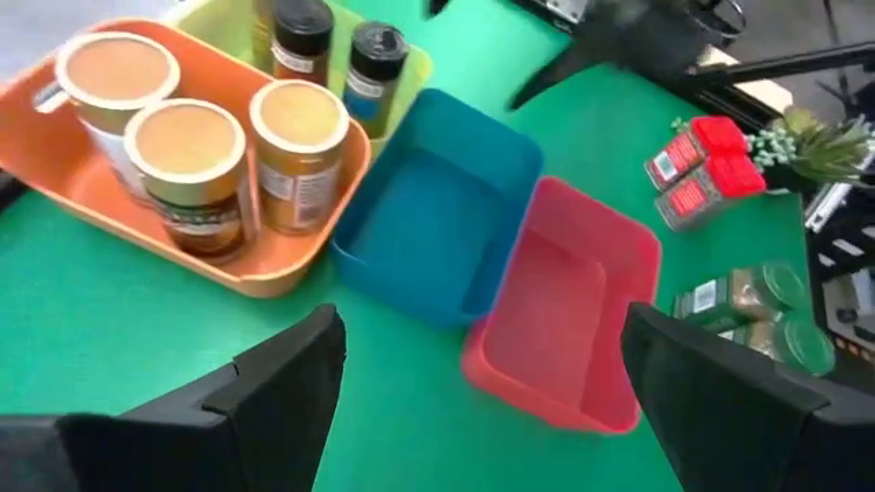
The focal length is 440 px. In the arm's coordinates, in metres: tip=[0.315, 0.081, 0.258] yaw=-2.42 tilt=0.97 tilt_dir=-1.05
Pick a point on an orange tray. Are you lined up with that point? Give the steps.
Orange tray: pixel (49, 156)
Spot straight below the gripper: (360, 467)
Gap right in the image ≈ -0.235 m
Gap up in the image ≈ 0.173 m
Image right, in the arm's axes = (cos(yaw), sin(yaw)) = (cos(-2.42), sin(-2.42)) = (-0.751, -0.661)
Image up, in the arm's axes = (-sin(yaw), cos(yaw)) = (0.661, -0.751)
Move = gap right × image right + gap up × image up = -0.235 × (-0.751, -0.661) + 0.173 × (0.661, -0.751) = (0.291, 0.025) m
New position = tip + move = (0.315, 0.081) + (0.291, 0.025) = (0.606, 0.106) m
Length of the move = √(0.291² + 0.025²) = 0.292 m
Lined up (within 0.02 m)? 0.292 ≥ 0.02, so no
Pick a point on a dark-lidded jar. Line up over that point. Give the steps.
Dark-lidded jar: pixel (378, 56)
Spot straight below the gripper: (360, 467)
Gap right in the image ≈ -0.031 m (measured in the arm's xy plane; from this camera angle, the point appears right of the landing spot)
Gap up in the image ≈ 0.262 m
Image right, in the arm's axes = (cos(yaw), sin(yaw)) = (cos(-2.42), sin(-2.42)) = (-0.751, -0.661)
Image up, in the arm's axes = (-sin(yaw), cos(yaw)) = (0.661, -0.751)
Move = gap right × image right + gap up × image up = -0.031 × (-0.751, -0.661) + 0.262 × (0.661, -0.751) = (0.196, -0.176) m
New position = tip + move = (0.315, 0.081) + (0.196, -0.176) = (0.511, -0.095) m
Length of the move = √(0.196² + (-0.176)²) = 0.263 m
Already lined up (within 0.02 m)? 0.263 ≥ 0.02, so no
